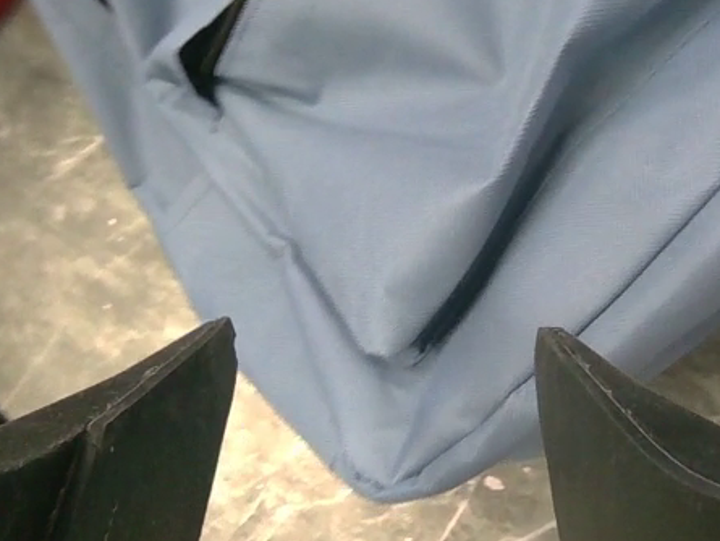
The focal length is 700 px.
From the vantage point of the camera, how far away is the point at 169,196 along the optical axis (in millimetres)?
336

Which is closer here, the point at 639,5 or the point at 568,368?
the point at 568,368

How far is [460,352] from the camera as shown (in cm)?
21.1

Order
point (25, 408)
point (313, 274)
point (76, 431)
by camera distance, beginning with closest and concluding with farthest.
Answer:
point (76, 431), point (313, 274), point (25, 408)

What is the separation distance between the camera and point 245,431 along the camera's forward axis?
0.34 meters

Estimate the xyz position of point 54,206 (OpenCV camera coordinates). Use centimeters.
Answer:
(-16.5, -3.5, 39.2)

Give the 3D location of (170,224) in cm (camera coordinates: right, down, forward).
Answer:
(-8.7, -2.2, 33.4)

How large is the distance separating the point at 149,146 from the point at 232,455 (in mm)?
154

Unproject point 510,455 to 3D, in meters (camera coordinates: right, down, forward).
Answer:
(0.042, 0.051, 0.192)

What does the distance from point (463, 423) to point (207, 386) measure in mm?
90

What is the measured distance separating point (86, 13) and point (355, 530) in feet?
0.87

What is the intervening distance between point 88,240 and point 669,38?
0.30 metres

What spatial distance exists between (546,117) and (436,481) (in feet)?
0.35

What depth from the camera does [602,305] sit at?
0.18 metres

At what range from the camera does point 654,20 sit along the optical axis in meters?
0.19

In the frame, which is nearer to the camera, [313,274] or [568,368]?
[568,368]

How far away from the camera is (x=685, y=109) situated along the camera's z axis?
18.4 centimetres

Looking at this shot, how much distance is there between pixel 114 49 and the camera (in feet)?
1.09

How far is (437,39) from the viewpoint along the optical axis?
0.760ft

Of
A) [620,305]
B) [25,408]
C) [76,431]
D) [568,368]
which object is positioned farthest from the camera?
[25,408]

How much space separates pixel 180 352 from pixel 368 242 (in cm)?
10.1

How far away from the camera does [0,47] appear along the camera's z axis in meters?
0.42

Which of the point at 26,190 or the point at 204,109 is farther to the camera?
the point at 26,190
